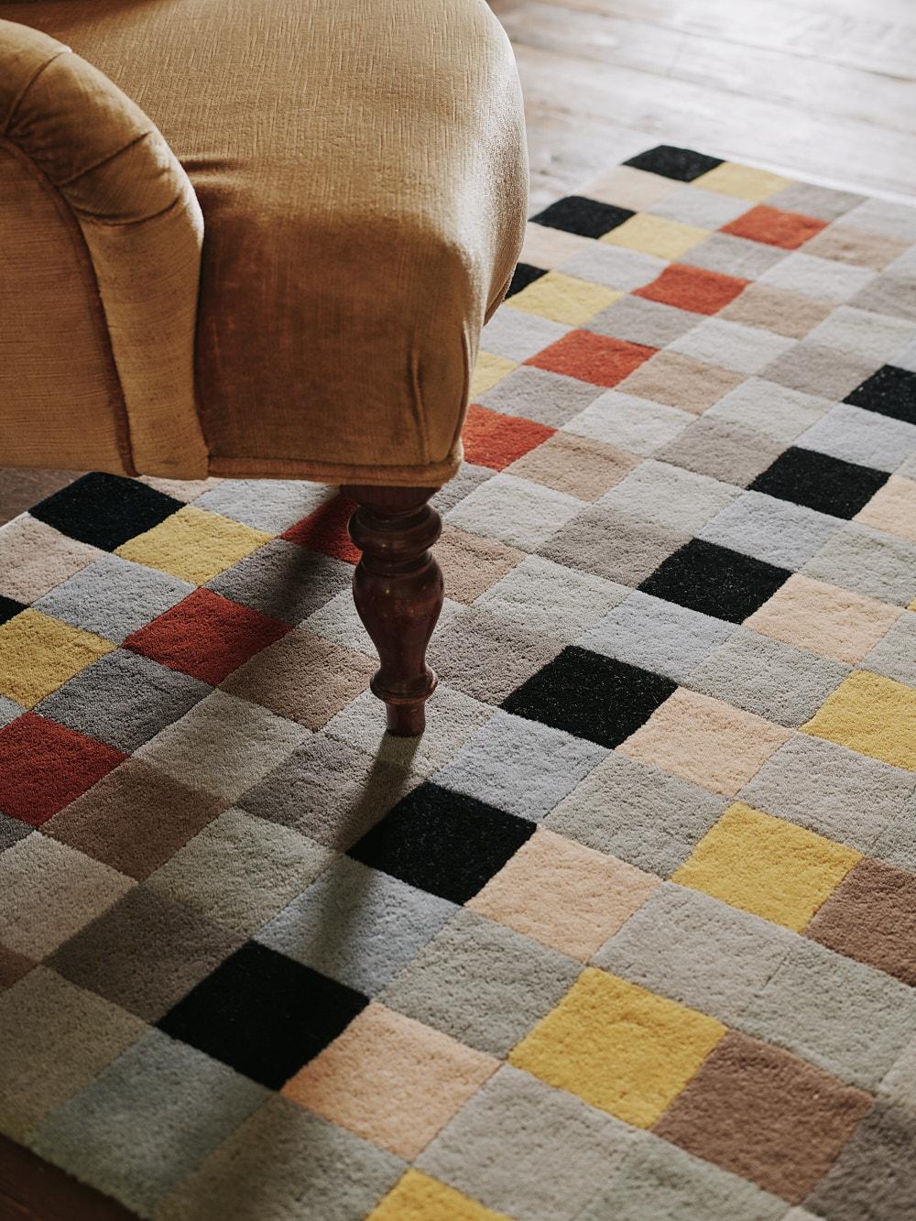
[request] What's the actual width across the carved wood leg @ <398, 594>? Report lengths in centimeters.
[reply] 5.5 cm
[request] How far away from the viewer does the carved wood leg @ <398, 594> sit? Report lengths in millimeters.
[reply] 1400 mm
